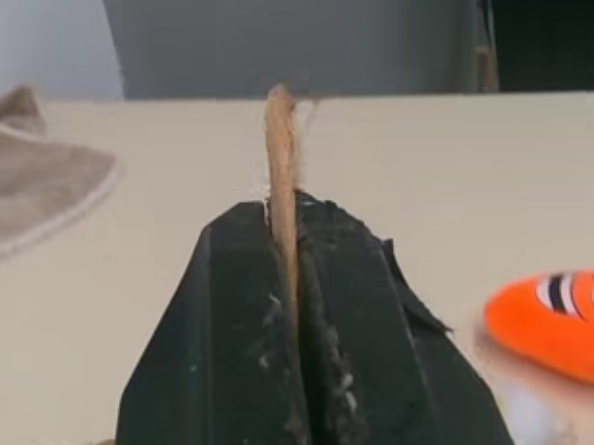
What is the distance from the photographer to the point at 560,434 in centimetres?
37.9

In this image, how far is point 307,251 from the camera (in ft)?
0.25

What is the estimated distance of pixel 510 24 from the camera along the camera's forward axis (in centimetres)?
95.3

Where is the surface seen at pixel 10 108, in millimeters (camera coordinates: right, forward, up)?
(-331, 848, 132)

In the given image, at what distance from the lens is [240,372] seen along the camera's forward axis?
0.207ft

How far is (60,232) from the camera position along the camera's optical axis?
23.90 inches

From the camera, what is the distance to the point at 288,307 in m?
0.07

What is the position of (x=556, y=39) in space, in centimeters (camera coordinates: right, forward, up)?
(31.2, 94.3, 22.4)

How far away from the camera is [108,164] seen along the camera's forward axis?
69.8cm

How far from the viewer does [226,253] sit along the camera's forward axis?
0.250 feet

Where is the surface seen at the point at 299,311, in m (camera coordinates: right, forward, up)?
(0.000, 0.073, -0.008)

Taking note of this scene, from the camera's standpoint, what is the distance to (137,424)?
0.06m
